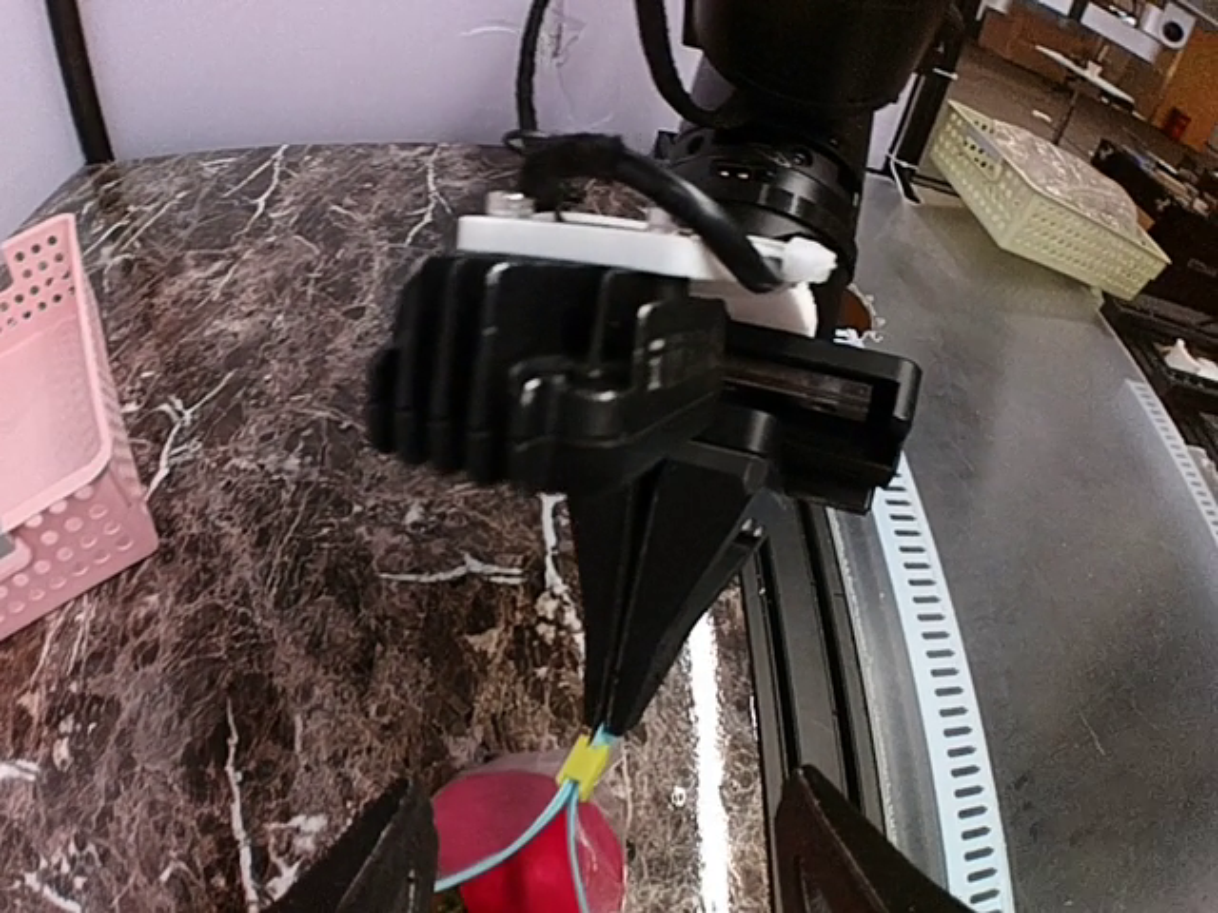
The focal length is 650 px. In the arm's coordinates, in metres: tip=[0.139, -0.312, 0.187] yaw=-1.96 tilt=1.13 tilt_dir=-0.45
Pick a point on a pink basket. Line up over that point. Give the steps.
Pink basket: pixel (73, 512)
Going straight down, the gripper lands at: (555, 875)
Error right in the image ≈ -0.229 m
Error up in the image ≈ 0.114 m
Image right, in the arm's axes = (cos(yaw), sin(yaw)) = (cos(-1.96), sin(-1.96)) = (-0.379, -0.925)
Image up, in the arm's axes = (-sin(yaw), cos(yaw)) = (0.925, -0.379)
Move = error right × image right + error up × image up = -0.229 × (-0.379, -0.925) + 0.114 × (0.925, -0.379) = (0.192, 0.169) m
Target = tip + move = (0.139, -0.312) + (0.192, 0.169) = (0.331, -0.143) m
Distance to move = √(0.192² + 0.169²) = 0.256 m
Lined up already (within 0.02 m)? 0.256 ≥ 0.02, so no
